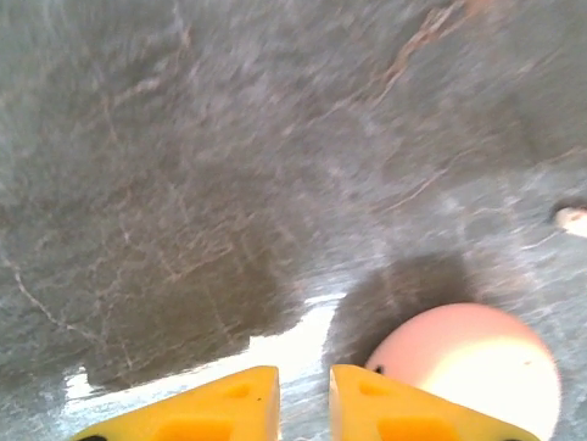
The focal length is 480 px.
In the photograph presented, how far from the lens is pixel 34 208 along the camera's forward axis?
81 mm

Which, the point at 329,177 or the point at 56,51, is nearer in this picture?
the point at 56,51

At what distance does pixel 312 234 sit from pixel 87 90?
0.163 feet

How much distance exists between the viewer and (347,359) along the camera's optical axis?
11.2cm

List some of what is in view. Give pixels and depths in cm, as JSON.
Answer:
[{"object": "table", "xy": [158, 99], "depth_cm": 8.2}, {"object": "pink case", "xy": [476, 370], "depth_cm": 9.8}]

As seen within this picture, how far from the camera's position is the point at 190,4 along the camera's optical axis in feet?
0.260

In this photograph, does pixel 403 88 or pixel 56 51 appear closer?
pixel 56 51

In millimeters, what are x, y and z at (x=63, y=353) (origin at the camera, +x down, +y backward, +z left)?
(25, -91, 43)

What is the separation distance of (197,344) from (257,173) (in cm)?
3.7

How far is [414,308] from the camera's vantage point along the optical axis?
114mm

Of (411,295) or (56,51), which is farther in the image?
(411,295)

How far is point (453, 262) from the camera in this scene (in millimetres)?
114

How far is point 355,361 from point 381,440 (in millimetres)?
44

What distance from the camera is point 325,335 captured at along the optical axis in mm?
108

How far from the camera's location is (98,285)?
89mm

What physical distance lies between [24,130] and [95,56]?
17mm

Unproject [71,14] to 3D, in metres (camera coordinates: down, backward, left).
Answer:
(-0.033, -0.074, 0.035)

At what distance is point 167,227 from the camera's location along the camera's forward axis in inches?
3.53
